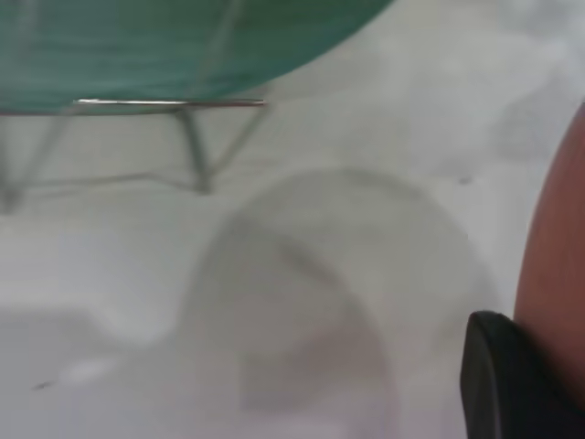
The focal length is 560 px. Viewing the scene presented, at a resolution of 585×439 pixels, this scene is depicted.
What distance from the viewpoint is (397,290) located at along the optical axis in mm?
248

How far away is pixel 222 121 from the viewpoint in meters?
0.23

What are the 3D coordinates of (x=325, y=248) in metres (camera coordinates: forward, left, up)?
(0.237, -0.012, -0.009)

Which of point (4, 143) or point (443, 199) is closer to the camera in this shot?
point (4, 143)

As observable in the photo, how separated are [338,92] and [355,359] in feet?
0.38

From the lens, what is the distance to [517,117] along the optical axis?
0.29 m

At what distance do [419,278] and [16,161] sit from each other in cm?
16.9

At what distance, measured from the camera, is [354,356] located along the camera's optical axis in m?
0.23

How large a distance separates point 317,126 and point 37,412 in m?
0.15

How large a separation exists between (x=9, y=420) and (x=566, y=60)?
31.4 centimetres

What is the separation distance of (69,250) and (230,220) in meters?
0.06

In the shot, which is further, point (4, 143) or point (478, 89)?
point (478, 89)

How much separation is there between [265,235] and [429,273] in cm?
8.1

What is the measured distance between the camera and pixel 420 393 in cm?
24.5

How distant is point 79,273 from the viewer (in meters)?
0.20

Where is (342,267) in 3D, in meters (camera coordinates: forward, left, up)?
(0.239, -0.019, -0.018)

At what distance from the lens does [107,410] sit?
19.6 cm

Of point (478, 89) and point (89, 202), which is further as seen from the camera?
point (478, 89)

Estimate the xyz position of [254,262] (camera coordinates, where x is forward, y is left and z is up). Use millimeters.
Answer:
(223, 18, -14)

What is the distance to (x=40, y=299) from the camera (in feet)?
0.63

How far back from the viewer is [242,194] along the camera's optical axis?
0.22 metres
